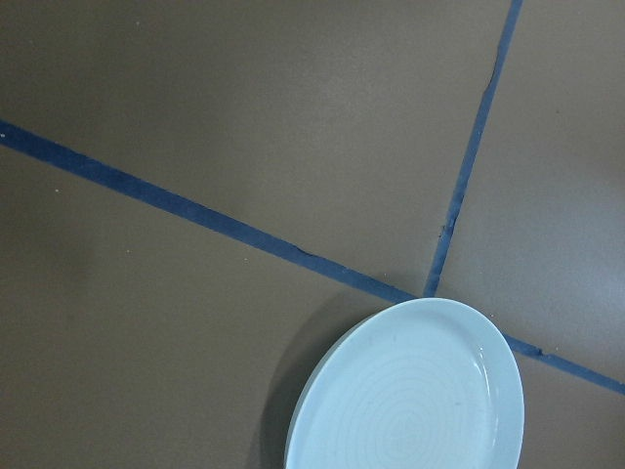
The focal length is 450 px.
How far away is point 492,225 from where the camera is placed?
333 millimetres

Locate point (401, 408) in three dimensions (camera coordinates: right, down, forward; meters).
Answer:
(0.058, 0.111, 0.295)

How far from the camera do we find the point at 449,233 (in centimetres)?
31.4

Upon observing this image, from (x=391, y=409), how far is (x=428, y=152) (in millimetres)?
169

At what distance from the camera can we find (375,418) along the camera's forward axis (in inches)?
11.23

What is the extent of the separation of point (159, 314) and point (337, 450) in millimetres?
136

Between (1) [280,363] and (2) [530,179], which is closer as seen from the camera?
(1) [280,363]

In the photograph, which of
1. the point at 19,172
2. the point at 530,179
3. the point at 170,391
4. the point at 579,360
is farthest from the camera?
the point at 579,360

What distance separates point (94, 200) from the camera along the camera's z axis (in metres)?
0.212

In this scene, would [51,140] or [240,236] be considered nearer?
[51,140]

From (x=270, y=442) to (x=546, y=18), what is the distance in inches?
14.45

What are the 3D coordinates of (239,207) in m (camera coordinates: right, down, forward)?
(-0.039, -0.016, 0.244)

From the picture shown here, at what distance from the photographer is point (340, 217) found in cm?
27.3

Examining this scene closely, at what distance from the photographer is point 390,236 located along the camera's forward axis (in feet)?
0.953

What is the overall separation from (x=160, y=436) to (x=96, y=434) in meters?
0.030

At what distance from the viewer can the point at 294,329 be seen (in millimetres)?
261

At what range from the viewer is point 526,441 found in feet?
1.172

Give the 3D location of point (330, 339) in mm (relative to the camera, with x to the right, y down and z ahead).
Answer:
(11, 61, 272)

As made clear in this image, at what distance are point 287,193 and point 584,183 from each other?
0.273m

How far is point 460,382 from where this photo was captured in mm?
317

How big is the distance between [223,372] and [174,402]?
0.028m

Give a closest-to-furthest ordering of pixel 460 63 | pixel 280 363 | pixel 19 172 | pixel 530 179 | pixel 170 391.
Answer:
pixel 19 172, pixel 170 391, pixel 280 363, pixel 460 63, pixel 530 179

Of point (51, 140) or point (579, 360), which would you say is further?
point (579, 360)
